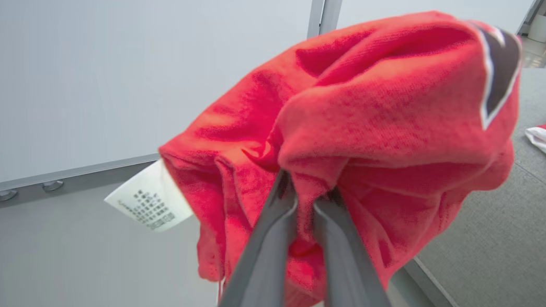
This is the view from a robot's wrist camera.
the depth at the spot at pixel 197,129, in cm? ~9.9 centimetres
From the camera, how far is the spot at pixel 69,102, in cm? ~47.9 centimetres
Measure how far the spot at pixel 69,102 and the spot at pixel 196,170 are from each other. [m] ~0.511 metres
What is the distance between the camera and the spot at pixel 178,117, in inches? ~22.9 inches
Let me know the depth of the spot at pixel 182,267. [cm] ~48.8 centimetres
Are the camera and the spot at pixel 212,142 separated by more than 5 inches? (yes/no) no
